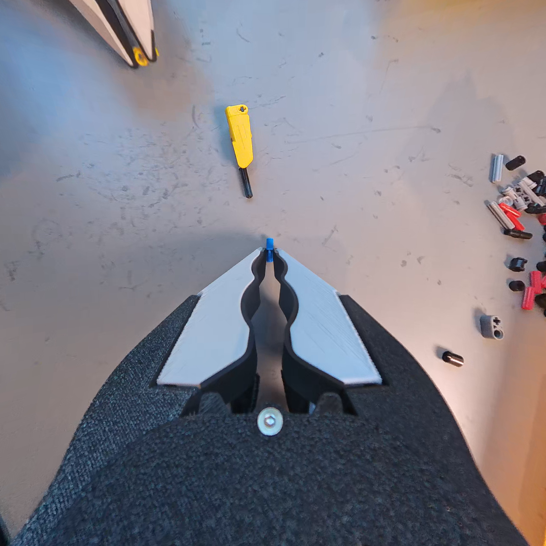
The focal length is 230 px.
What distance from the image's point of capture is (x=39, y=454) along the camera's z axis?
0.415ft

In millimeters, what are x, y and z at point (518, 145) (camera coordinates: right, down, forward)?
(196, -102, 183)

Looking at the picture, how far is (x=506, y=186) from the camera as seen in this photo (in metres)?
0.176

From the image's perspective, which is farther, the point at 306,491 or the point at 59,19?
the point at 59,19

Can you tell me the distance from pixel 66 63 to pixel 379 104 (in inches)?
9.59

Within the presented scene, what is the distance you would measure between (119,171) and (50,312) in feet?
0.333

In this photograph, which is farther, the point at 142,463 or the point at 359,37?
the point at 359,37

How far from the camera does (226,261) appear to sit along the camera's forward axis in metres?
0.154

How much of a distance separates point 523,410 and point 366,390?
0.167 meters

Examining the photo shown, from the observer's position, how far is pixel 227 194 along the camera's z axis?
162mm

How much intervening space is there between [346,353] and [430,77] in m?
0.248

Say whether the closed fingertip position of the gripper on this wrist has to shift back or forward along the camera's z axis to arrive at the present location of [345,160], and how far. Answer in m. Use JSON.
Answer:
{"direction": "forward", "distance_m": 0.020}

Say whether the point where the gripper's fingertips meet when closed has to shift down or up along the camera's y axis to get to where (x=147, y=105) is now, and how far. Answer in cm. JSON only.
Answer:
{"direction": "up", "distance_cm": 11.1}

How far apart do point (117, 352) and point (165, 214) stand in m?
0.092

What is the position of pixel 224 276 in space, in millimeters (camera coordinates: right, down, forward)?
(-23, 2, 107)

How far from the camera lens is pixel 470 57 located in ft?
0.648

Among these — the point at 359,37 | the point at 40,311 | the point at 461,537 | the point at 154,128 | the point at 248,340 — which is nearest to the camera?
the point at 461,537

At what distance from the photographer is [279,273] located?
0.132 m

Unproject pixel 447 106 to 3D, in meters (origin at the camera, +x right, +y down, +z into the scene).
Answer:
(0.143, -0.136, 0.187)

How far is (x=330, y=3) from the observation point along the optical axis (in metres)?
0.200

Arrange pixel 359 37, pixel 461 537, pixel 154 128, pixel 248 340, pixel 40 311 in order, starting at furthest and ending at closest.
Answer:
pixel 359 37 → pixel 154 128 → pixel 40 311 → pixel 248 340 → pixel 461 537

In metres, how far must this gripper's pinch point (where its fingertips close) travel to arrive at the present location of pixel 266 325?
0.048

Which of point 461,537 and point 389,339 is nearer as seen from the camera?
point 461,537

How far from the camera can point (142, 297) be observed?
5.74 inches

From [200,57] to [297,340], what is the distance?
0.230m

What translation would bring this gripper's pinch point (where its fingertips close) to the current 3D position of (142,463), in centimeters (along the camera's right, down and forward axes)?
(-2.6, 5.2, -10.7)

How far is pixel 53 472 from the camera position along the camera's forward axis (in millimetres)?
125
